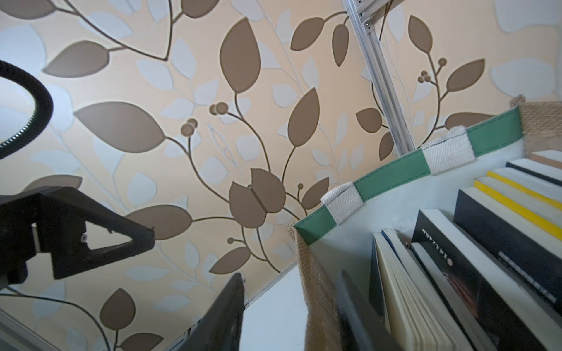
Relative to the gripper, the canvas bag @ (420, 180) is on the right.
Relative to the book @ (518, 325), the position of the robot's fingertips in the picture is higher.
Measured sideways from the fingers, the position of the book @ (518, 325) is 13.6 centimeters to the right.
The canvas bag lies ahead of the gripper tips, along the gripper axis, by 11.7 centimeters.
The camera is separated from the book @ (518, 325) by 11.6 centimeters.
